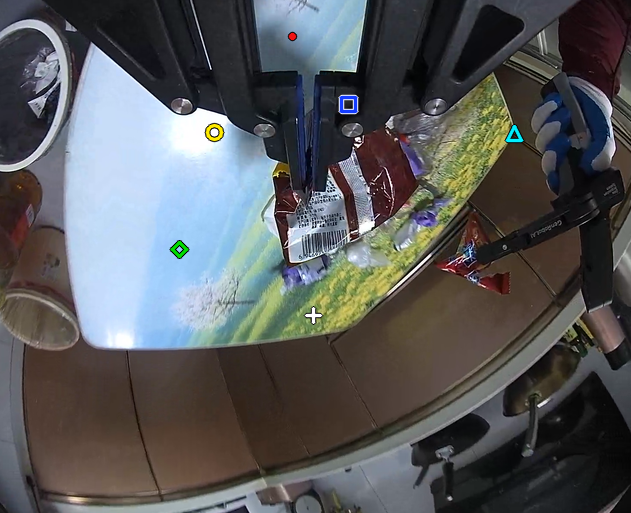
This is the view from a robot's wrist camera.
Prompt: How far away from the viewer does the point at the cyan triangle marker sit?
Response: 53.3cm

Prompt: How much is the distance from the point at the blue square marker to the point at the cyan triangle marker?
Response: 77.9cm

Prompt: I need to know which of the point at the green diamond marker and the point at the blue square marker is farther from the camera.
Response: The point at the green diamond marker

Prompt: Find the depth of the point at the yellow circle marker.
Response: 18.6cm

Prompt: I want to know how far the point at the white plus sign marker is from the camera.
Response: 50.5cm

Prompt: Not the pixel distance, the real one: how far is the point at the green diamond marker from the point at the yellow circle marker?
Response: 12.9cm

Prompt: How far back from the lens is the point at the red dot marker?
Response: 15.0cm

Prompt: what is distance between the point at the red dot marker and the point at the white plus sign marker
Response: 45.2cm

